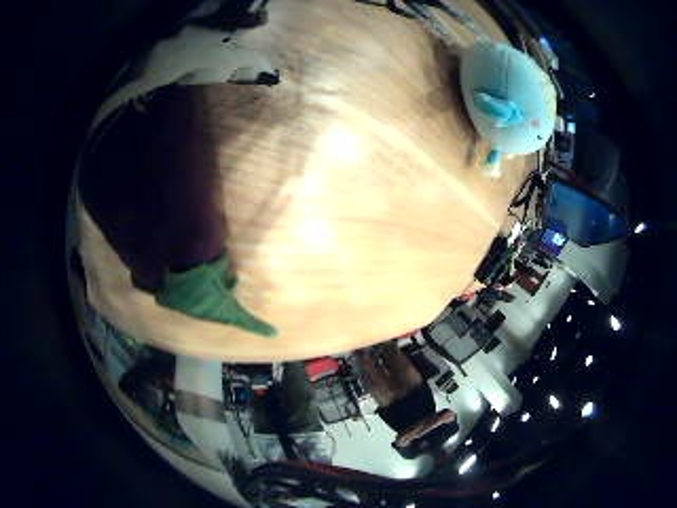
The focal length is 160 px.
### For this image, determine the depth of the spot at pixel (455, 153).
5.3 inches

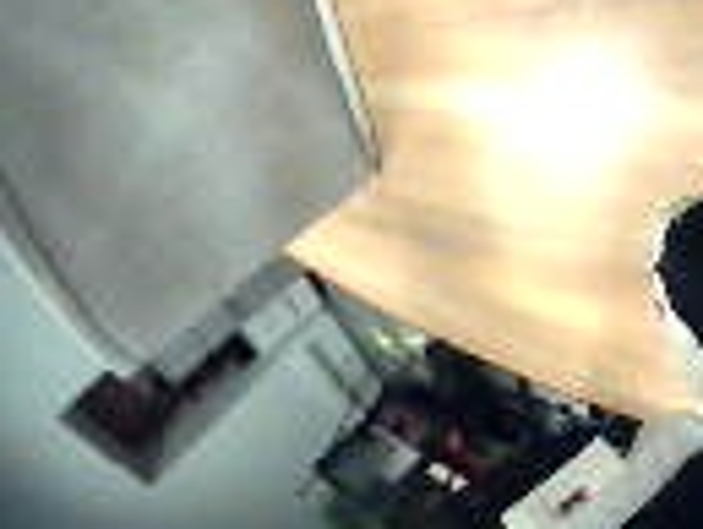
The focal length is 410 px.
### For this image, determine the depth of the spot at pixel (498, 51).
4.7 inches

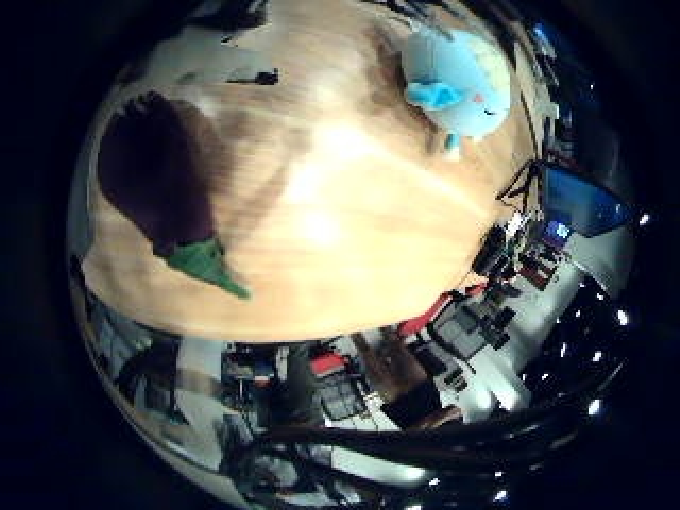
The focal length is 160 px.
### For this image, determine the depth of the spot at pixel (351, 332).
12.0 inches

